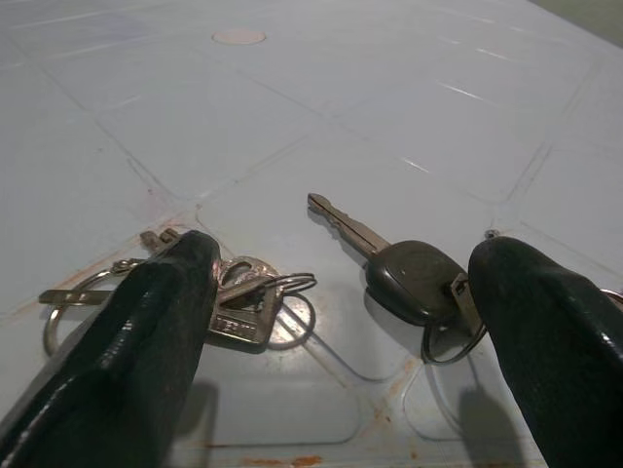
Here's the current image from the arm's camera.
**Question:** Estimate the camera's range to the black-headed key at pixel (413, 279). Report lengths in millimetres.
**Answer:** About 126 millimetres.

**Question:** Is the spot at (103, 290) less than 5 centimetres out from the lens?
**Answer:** no

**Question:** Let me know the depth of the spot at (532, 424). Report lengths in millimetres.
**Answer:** I'd estimate 78 millimetres.

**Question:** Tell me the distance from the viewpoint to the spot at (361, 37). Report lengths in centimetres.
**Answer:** I'd say 34 centimetres.

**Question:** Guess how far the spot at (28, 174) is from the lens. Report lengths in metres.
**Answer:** Depth: 0.17 metres.

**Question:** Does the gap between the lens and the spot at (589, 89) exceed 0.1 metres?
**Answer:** yes

